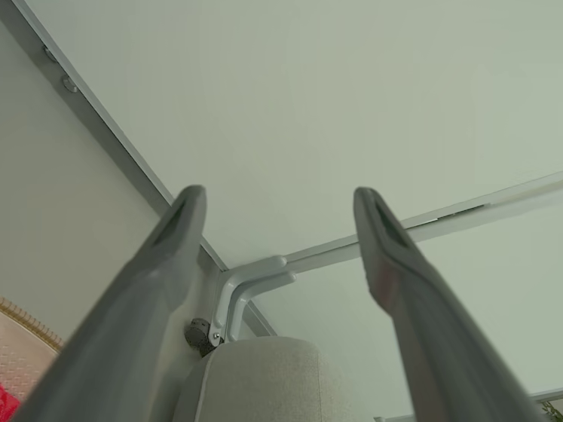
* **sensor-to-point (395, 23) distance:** 23.7 in
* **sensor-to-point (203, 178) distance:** 31.8 in
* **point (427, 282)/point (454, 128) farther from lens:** Point (454, 128)
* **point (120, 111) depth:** 27.8 in
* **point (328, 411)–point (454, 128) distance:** 22.2 in
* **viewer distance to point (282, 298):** 42.3 in
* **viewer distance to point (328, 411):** 24.7 in
